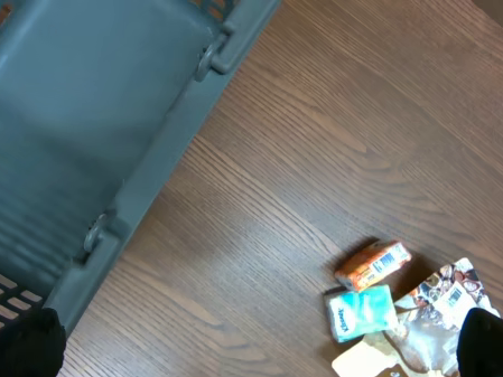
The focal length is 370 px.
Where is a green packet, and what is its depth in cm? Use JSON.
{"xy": [361, 311], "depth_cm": 42.5}
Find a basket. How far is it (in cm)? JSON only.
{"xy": [50, 94], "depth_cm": 40.7}
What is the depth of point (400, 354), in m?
0.425
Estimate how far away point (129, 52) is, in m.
0.418
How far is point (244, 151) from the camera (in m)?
0.450
